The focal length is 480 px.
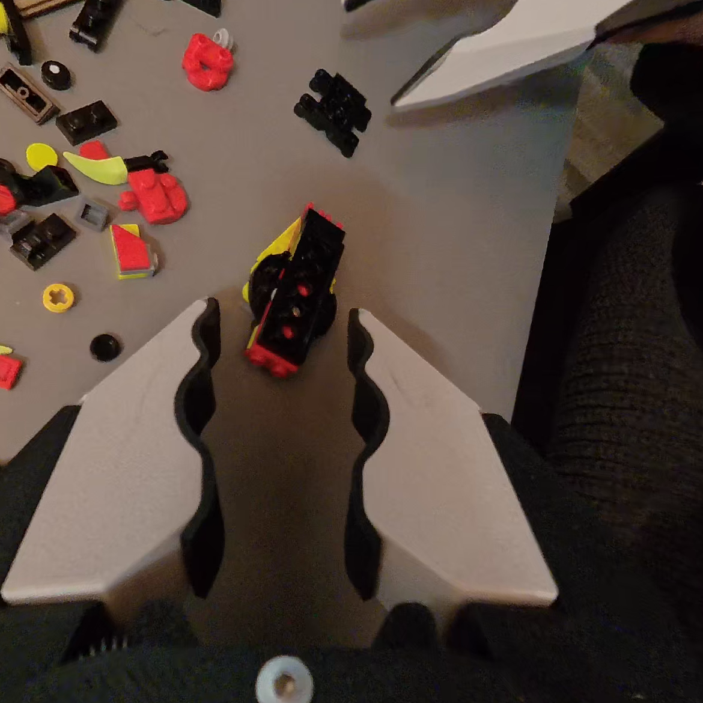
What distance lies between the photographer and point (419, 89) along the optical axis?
17.9 centimetres

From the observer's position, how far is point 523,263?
252mm

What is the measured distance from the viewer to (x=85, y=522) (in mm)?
67

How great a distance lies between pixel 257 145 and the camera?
17.6 centimetres

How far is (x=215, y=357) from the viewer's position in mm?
106

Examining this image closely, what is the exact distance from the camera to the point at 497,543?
7.2 centimetres

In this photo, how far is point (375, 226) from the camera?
20.2cm

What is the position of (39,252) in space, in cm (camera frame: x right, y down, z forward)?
(-8.6, -2.7, 12.3)

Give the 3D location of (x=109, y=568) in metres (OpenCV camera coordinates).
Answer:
(-0.033, 0.029, 0.062)

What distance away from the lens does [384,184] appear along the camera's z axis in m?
0.209

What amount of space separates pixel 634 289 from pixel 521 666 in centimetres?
20.3

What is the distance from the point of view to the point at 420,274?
8.28 inches

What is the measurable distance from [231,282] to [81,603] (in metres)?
0.115

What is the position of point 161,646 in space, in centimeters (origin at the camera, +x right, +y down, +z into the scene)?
(-2.3, 3.5, 5.4)
